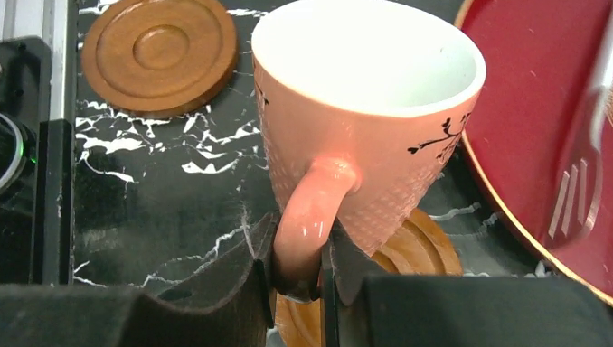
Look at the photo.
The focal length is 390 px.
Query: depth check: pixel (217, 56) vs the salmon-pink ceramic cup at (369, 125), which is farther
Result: pixel (217, 56)
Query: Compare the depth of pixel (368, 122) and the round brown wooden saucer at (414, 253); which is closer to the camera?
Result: pixel (368, 122)
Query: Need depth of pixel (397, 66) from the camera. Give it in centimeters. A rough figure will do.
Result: 16 cm
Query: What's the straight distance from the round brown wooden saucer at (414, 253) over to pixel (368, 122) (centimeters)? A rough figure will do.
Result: 14 cm
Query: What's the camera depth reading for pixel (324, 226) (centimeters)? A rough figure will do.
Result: 11 cm
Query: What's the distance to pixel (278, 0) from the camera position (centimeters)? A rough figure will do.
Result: 31 cm
